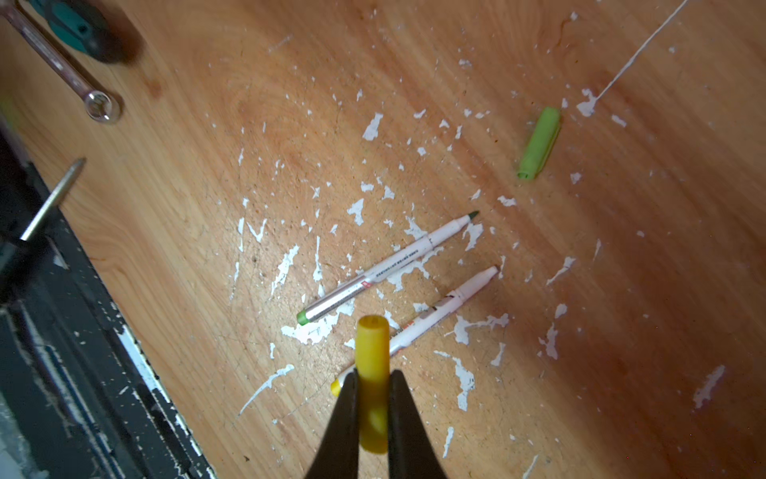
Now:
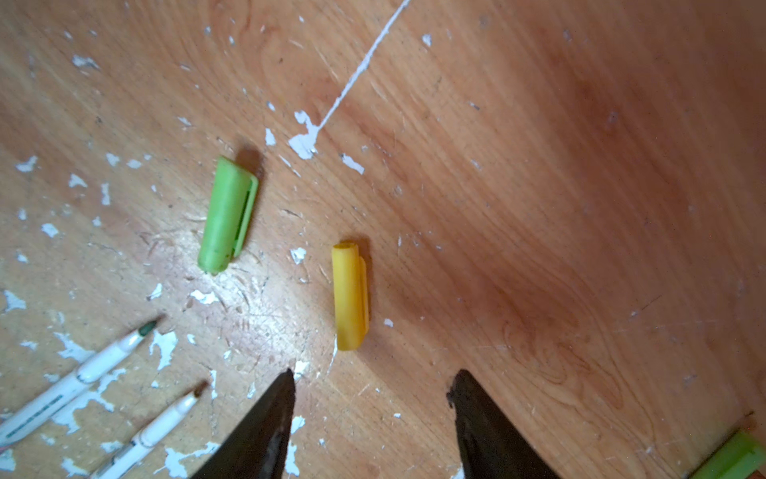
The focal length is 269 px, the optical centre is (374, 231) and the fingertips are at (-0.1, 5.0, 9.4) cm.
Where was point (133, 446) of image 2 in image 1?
[451, 298]
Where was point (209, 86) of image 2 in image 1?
[531, 75]
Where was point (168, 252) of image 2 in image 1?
[488, 169]
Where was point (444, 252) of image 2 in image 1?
[686, 183]
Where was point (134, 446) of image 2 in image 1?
[452, 298]
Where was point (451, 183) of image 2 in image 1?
[690, 134]
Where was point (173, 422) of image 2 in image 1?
[481, 284]
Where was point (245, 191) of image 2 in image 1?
[556, 127]
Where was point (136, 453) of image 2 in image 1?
[453, 304]
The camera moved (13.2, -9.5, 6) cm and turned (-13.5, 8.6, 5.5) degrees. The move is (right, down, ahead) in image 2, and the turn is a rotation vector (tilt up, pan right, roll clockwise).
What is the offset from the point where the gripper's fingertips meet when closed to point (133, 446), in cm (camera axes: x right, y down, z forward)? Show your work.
Match in image 1: (451, 298)
Lens distortion: small
Corrected for the turn = (451, 298) rotated by (13.5, -8.6, -5.5) degrees = (410, 227)
Shift in x = 410 - 133 = 277 px
Pixels from centre = 410 - 374 = 36 px
Depth = (focal length * move right - pixels from centre * move ahead) / shift = (269 * 13.2 - 36 * 6) / 277 = (3550.8 - 216) / 277 = 3334.8 / 277 = 12.0 cm
Right of the camera ≈ -10.8 cm
Down from the camera ≈ 9.0 cm
Offset = (right, down, depth) - fingertips = (-10.8, 9.0, 12.0) - (-0.1, 5.0, 9.4) = (-10.7, 4.0, 2.6) cm
Is that point where the fingertips would close? no
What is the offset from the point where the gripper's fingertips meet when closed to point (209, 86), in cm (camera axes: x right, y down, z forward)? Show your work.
Match in image 1: (531, 75)
Lens distortion: small
Corrected for the turn = (531, 75) rotated by (13.5, -8.6, -5.5) degrees = (484, -23)
Shift in x = 484 - 209 = 275 px
Pixels from centre = 484 - 374 = 110 px
Depth = (focal length * move right - pixels from centre * move ahead) / shift = (269 * 13.2 - 110 * 6) / 275 = (3550.8 - 660) / 275 = 2890.8 / 275 = 10.5 cm
Right of the camera ≈ -6.4 cm
Down from the camera ≈ -5.3 cm
Offset = (right, down, depth) - fingertips = (-6.4, -5.3, 10.5) - (-0.1, 5.0, 9.4) = (-6.3, -10.3, 1.1) cm
Is that point where the fingertips would close? no
